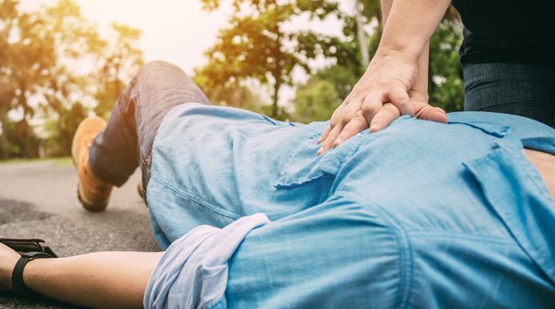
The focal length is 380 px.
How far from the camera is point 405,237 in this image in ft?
2.32

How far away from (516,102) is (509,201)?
1124mm

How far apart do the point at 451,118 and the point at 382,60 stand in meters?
0.26

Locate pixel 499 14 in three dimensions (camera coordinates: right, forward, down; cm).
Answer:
(92, 164, -58)

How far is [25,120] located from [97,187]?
34.0 m

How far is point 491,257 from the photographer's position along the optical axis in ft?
2.40

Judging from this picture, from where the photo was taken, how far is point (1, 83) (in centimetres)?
2831

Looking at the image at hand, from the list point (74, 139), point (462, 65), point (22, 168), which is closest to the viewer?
point (462, 65)

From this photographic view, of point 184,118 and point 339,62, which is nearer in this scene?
point 184,118

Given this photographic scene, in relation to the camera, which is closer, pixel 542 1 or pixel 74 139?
pixel 542 1

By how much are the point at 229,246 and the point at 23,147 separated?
147 ft

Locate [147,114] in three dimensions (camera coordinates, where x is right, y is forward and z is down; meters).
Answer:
(-0.57, 1.64, -0.18)

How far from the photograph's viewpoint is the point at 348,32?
13525 millimetres

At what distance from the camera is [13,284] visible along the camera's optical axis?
1180mm

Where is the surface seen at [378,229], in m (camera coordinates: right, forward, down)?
(0.19, 0.72, 0.14)

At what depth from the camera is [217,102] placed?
114 ft

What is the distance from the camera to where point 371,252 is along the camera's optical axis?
72 centimetres

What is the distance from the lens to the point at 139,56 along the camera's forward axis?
1158 inches

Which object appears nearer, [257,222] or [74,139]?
[257,222]

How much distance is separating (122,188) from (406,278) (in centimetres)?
452

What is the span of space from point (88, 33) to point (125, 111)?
98.4 ft

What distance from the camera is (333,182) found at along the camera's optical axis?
0.92 m

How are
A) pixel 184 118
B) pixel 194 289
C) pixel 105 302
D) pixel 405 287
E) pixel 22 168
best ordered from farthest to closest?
pixel 22 168 → pixel 184 118 → pixel 105 302 → pixel 194 289 → pixel 405 287
